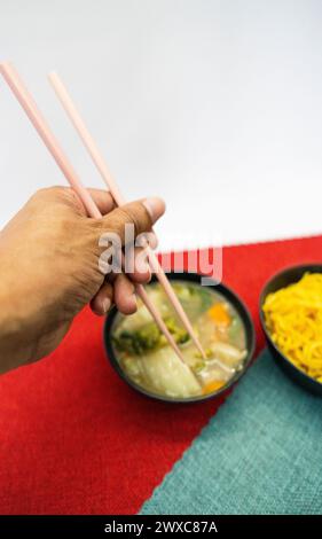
Measured from the camera, the black bowl near (229, 299) sits behind the pink chopstick near (118, 196) by 8.8 cm.
A string stretched from the black bowl near (229, 299) to the bowl of soup near (162, 359) would measure 8.2 cm.
From the viewpoint of this photo, the bowl of soup near (162, 359) is 53.1 cm away.
